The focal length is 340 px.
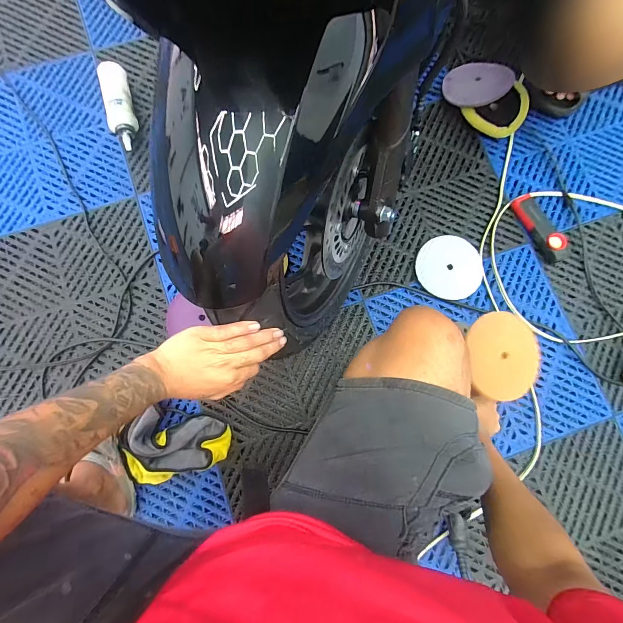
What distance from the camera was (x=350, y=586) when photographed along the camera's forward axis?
226 mm

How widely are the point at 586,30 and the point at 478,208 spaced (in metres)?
0.396

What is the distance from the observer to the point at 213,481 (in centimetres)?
68.2

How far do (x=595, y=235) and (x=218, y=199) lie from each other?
0.869 m

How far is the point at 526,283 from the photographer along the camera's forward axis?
0.774 metres

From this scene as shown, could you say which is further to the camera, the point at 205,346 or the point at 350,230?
the point at 350,230

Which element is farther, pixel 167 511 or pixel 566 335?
pixel 566 335

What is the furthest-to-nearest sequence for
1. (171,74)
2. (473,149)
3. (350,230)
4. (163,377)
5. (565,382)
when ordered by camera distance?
1. (473,149)
2. (565,382)
3. (350,230)
4. (163,377)
5. (171,74)

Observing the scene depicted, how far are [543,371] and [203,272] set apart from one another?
748 mm

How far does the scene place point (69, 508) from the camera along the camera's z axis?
1.080 feet

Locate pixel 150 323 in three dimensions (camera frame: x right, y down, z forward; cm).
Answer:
(-35.4, 2.7, 73.8)

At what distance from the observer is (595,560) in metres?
0.667

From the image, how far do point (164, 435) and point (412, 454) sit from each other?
509 mm

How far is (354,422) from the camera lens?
401 mm

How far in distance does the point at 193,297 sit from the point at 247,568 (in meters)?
0.243

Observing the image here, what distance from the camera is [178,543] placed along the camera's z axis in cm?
37.7

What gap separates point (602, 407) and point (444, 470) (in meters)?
0.582

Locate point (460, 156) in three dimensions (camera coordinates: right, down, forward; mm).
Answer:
(349, -364, 824)

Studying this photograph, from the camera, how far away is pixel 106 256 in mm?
756

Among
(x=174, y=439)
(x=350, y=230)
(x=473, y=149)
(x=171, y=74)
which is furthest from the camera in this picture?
(x=473, y=149)

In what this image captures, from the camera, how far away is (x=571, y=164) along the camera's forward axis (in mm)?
824

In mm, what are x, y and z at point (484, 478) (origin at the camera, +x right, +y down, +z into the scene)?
(201, 196, 398)

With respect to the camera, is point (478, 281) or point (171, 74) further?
point (478, 281)
